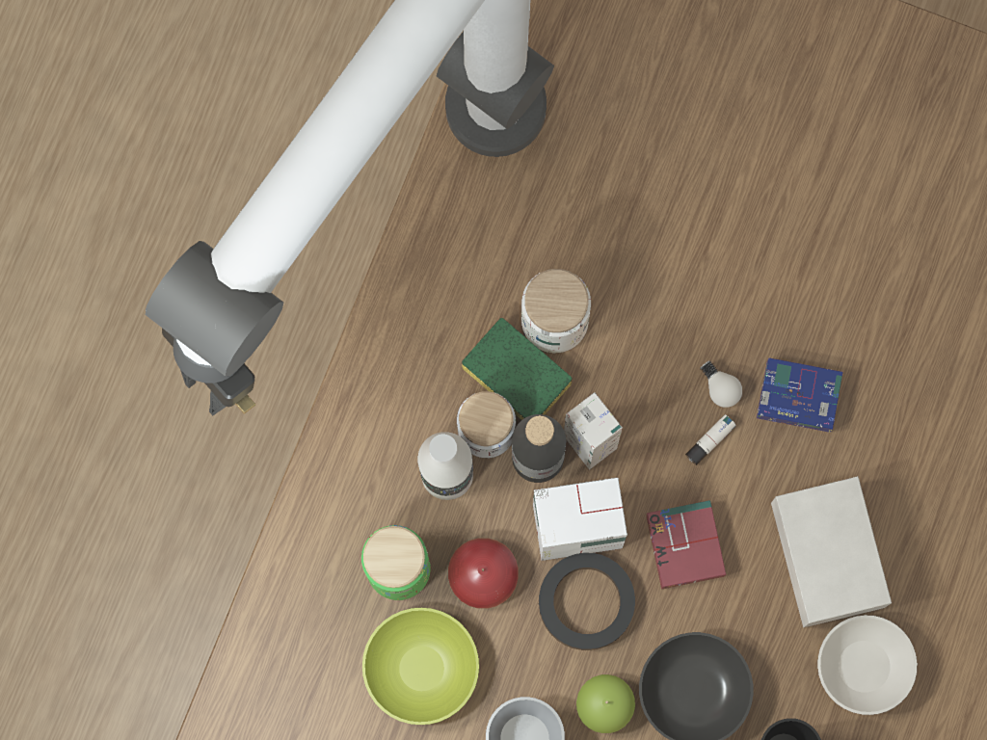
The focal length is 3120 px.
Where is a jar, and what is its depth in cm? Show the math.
Position in the image: (555, 310)
Edges: (521, 310), (589, 310)
Size in pixels = 589 - 521 = 68 px
True size: about 7.5 cm
Depth = focal length * true size / size in pixels = 3120 * 7.5 / 68 = 344.1 cm
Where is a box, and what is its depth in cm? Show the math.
Position in the image: (579, 518)
Edges: (536, 525), (622, 512)
Size in pixels = sqrt((622 - 536)^2 + (525 - 512)^2) = 87 px
True size: about 9.6 cm
Depth = focal length * true size / size in pixels = 3120 * 9.6 / 87 = 344.3 cm
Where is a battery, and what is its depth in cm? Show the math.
Position in the image: (710, 439)
Edges: (690, 460), (731, 419)
Size in pixels = sqrt((731 - 690)^2 + (460 - 419)^2) = 58 px
True size: about 6.7 cm
Depth = focal length * true size / size in pixels = 3120 * 6.7 / 58 = 360.4 cm
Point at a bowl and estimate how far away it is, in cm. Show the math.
Position in the image: (696, 688)
Edges: (639, 686), (752, 686)
Size in pixels = 752 - 639 = 113 px
True size: about 12.7 cm
Depth = focal length * true size / size in pixels = 3120 * 12.7 / 113 = 350.7 cm
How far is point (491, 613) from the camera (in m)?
3.566
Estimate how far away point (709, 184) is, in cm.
364.2
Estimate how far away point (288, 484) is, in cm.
359.0
